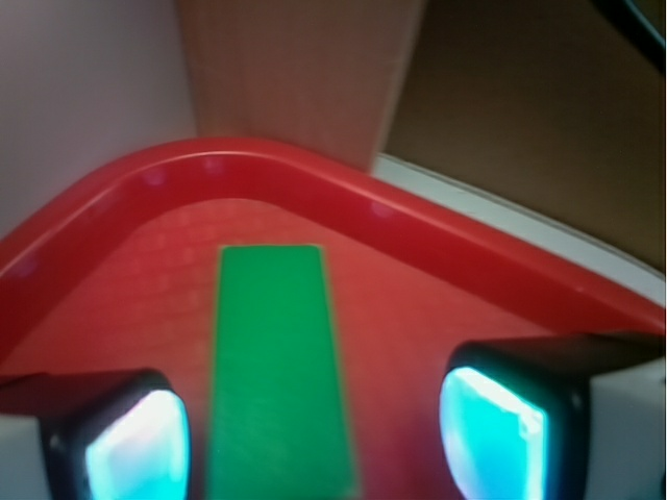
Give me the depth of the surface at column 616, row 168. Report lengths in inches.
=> Approximately 4.7 inches.
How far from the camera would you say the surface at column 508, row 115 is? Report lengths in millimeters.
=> Approximately 128 millimeters.
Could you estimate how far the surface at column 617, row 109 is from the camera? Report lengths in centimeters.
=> Approximately 10.8 centimeters.
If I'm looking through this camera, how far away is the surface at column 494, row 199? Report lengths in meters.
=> Approximately 0.151 meters.
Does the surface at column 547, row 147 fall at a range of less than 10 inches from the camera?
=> Yes.
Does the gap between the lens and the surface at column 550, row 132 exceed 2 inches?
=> Yes.
